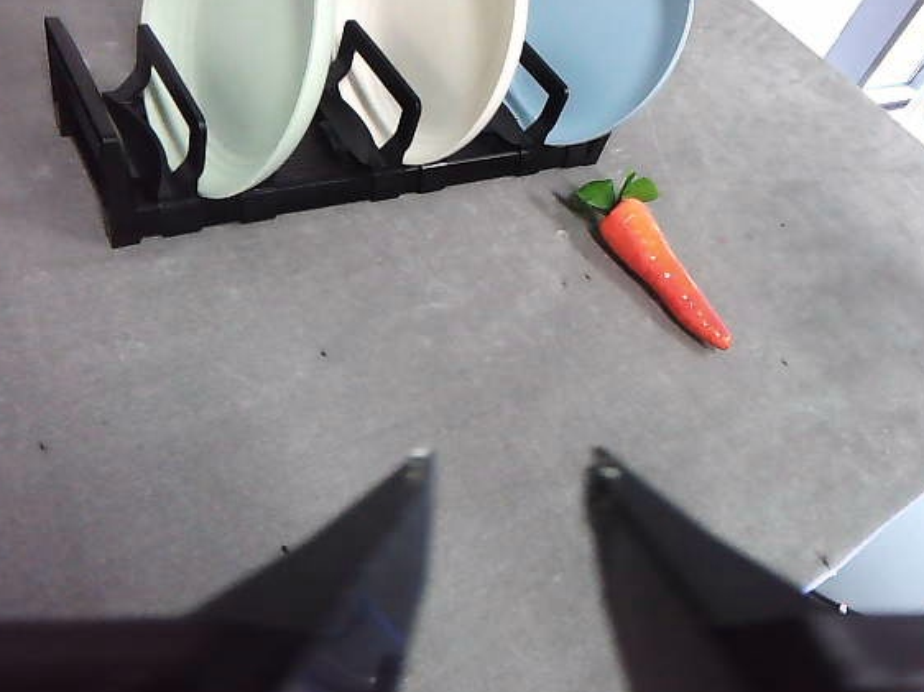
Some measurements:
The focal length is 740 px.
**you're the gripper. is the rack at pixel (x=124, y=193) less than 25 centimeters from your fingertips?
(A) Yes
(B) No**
B

